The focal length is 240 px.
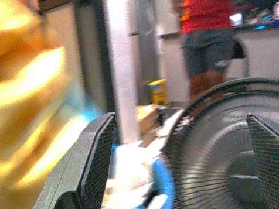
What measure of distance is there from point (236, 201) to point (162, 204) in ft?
0.51

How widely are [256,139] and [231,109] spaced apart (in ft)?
1.15

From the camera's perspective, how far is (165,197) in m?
0.32

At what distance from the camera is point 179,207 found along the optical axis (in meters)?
0.42

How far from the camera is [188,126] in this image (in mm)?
471

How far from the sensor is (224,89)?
1.431ft

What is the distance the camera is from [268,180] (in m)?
0.09

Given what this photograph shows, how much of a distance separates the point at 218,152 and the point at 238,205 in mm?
89

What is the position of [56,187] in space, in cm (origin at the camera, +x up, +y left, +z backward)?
(-2.4, 2.4, -7.4)

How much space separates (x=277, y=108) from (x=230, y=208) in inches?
7.28

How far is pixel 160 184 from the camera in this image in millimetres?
358

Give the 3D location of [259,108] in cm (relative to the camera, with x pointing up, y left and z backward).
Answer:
(-0.7, -21.2, -40.5)

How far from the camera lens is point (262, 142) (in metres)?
0.10

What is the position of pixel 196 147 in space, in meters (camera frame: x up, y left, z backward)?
(-0.082, -0.110, -0.455)

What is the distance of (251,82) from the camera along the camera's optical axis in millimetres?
411

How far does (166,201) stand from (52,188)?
0.898ft

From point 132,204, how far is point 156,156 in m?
0.08

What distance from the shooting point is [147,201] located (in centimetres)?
38.0
